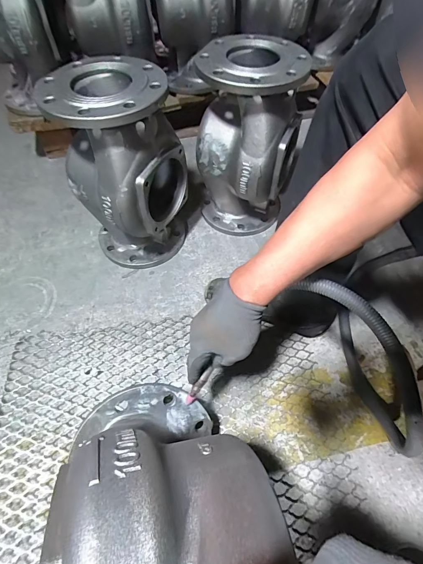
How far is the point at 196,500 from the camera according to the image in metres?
0.261

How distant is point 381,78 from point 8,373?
0.731 m

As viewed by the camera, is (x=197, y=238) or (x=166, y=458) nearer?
(x=166, y=458)

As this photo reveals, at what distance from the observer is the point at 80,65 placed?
1.823ft

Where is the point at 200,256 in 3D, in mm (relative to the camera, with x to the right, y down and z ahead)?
(-27, -62, 791)

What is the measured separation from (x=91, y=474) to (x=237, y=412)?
364 millimetres

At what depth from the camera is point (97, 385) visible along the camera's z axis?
1.955 ft

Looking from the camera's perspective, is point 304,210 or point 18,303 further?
point 18,303

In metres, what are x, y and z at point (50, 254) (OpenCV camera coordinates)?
(-0.401, -0.069, 0.790)

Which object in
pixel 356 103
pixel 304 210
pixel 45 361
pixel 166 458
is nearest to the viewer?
pixel 166 458

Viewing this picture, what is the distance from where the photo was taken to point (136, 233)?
64.4 cm

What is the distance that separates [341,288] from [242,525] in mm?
286

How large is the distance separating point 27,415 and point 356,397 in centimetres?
60.1

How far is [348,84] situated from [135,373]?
1.868 feet

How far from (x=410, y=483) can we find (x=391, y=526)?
76mm

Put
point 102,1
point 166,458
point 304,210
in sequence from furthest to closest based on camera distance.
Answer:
point 102,1 > point 304,210 > point 166,458

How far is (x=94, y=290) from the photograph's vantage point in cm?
72.6

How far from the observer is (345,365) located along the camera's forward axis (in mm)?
621

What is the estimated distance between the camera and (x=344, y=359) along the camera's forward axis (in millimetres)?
628

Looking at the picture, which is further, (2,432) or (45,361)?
(45,361)

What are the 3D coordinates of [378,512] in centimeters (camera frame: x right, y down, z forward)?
(26.6, 36.7, 49.1)

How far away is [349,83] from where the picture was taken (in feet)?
1.246

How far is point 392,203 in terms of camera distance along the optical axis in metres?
0.316
